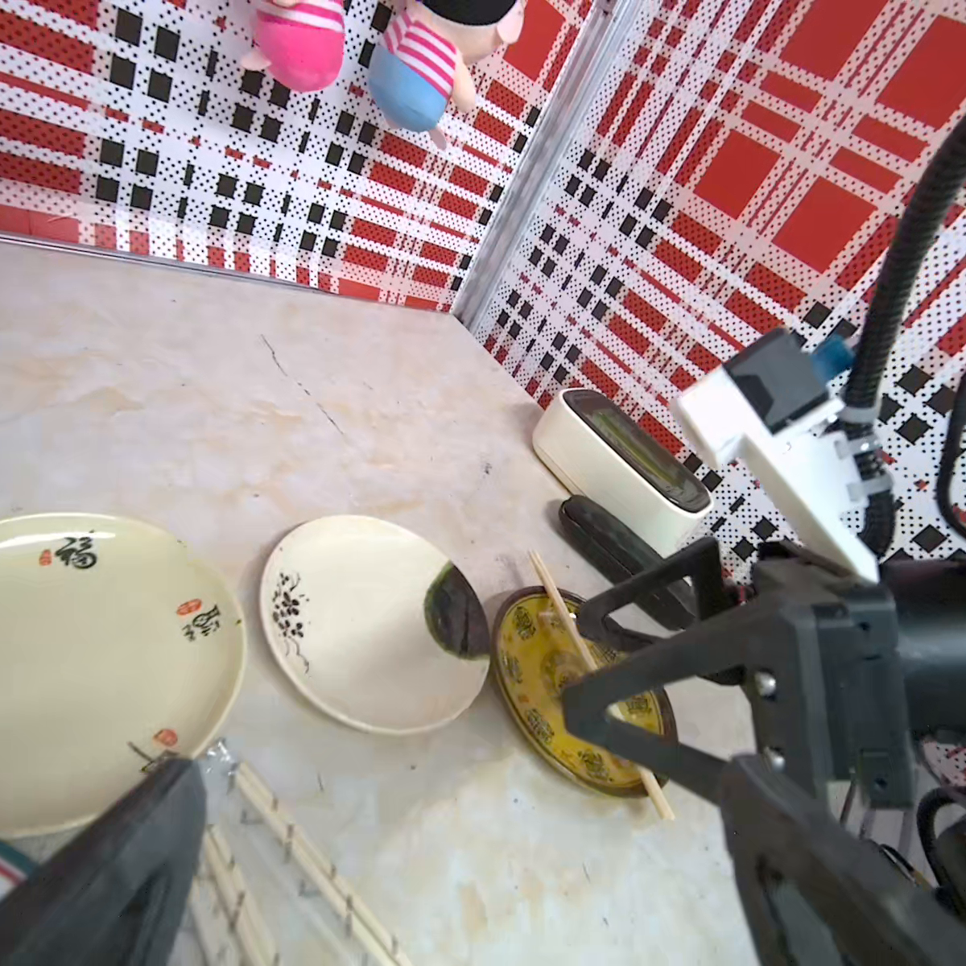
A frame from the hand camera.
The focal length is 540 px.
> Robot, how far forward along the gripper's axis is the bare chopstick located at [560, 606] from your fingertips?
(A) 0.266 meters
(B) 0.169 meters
A
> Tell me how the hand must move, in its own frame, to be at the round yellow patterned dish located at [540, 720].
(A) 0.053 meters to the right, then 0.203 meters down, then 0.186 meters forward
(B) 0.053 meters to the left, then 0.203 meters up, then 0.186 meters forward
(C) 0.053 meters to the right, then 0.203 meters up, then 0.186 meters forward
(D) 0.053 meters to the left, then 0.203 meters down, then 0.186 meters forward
A
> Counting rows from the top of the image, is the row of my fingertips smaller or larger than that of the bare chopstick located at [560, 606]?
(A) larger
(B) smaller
A
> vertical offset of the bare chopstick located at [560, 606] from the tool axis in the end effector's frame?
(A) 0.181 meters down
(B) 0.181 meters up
A
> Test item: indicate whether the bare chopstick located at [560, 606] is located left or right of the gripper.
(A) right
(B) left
A
